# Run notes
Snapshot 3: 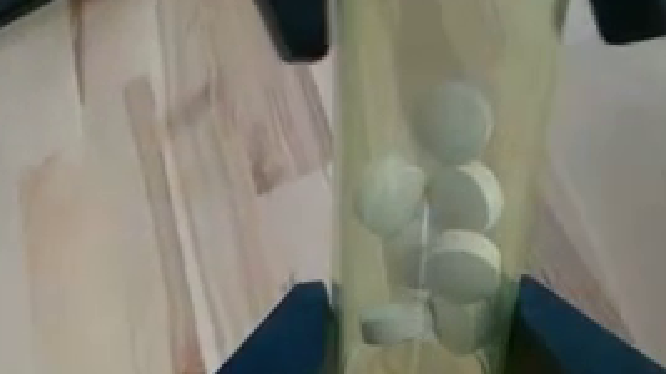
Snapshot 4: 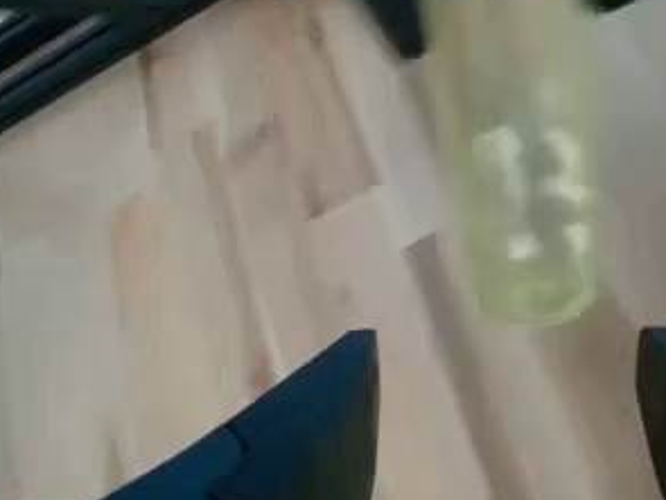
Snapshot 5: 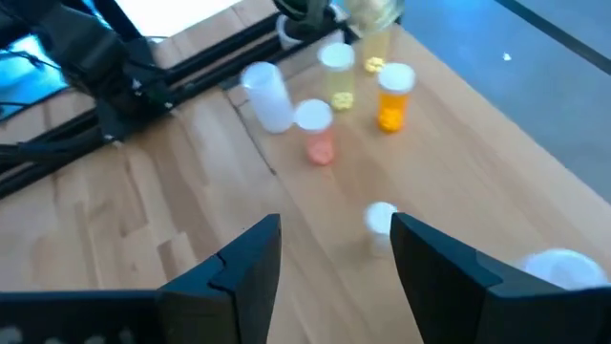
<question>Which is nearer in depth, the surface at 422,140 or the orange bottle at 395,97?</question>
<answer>the orange bottle at 395,97</answer>
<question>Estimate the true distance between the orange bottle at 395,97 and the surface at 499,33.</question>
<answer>1.787 metres</answer>
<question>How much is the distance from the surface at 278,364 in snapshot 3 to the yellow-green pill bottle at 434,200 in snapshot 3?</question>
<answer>0.027 metres</answer>
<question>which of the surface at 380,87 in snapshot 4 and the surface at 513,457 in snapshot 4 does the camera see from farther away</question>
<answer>the surface at 380,87 in snapshot 4</answer>
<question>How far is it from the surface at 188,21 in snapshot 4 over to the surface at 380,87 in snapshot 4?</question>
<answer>0.162 metres</answer>
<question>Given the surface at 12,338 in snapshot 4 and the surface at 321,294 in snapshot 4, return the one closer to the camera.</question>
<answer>the surface at 321,294 in snapshot 4</answer>
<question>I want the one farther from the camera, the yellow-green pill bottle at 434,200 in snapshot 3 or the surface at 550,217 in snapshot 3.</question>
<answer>the surface at 550,217 in snapshot 3</answer>
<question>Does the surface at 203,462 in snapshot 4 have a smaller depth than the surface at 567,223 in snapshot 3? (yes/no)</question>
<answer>yes</answer>
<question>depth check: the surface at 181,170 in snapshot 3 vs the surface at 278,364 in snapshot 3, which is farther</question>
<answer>the surface at 181,170 in snapshot 3</answer>
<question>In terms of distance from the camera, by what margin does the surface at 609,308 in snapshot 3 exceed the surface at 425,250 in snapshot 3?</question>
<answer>0.218 metres</answer>
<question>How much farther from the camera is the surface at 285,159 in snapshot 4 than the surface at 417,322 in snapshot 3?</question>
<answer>0.332 metres</answer>
